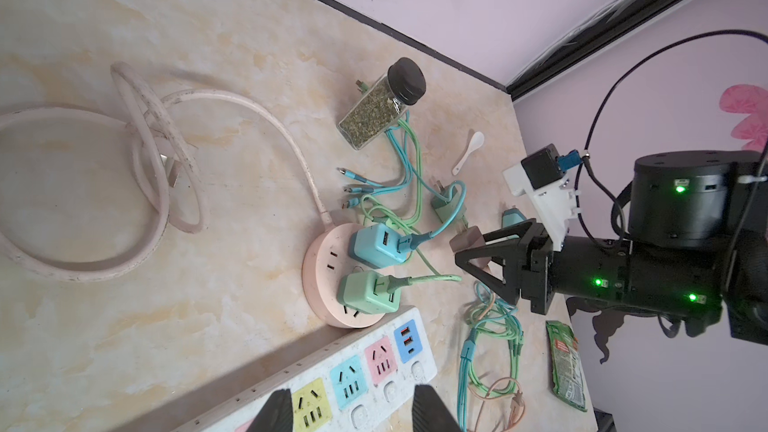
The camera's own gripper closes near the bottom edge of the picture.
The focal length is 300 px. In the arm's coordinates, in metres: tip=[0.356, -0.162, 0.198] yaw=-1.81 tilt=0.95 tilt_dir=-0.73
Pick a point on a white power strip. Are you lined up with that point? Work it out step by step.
White power strip: pixel (356, 380)
Going straight down, the gripper lands at: (219, 369)
Gap right in the picture ≈ 0.115 m
Gap up in the picture ≈ -0.011 m
Picture right, in the arm's axes = (cos(yaw), sin(yaw)) = (cos(-1.81), sin(-1.81)) = (-0.237, -0.972)
Picture up, in the arm's axes = (-sin(yaw), cos(yaw)) = (0.972, -0.237)
Move = gap right × picture right + gap up × picture up = 0.115 × (-0.237, -0.972) + (-0.011) × (0.972, -0.237) = (-0.038, -0.109) m
Goal = tip + move = (0.356, -0.162) + (-0.038, -0.109) = (0.318, -0.271) m
Distance to move = √((-0.038)² + (-0.109)²) = 0.115 m
Lined up (within 0.02 m)? 0.115 ≥ 0.02, so no
